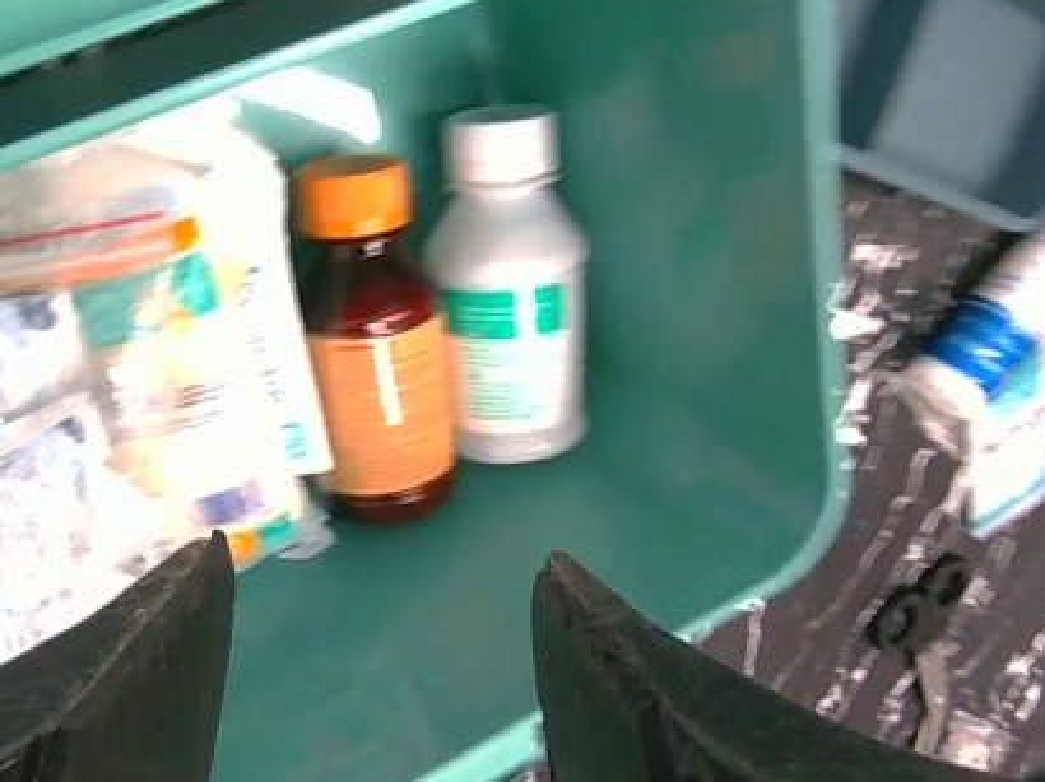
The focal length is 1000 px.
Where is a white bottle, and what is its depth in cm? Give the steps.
Position in the image: (505, 253)
Endpoints: (505, 108), (505, 462)
Size in the image = 462 - 108 = 354 px
Physical size ≈ 10.1 cm
Distance from the camera = focal length * physical size / size in the image = 1000 * 10.1 / 354 = 28.5 cm
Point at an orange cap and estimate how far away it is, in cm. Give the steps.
Position in the image: (353, 194)
Endpoints: (353, 156), (353, 238)
Size in the image = 238 - 156 = 82 px
Physical size ≈ 2.1 cm
Distance from the camera = focal length * physical size / size in the image = 1000 * 2.1 / 82 = 25.6 cm
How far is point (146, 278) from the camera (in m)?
0.209
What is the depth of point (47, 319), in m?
0.201
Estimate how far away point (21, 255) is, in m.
0.195
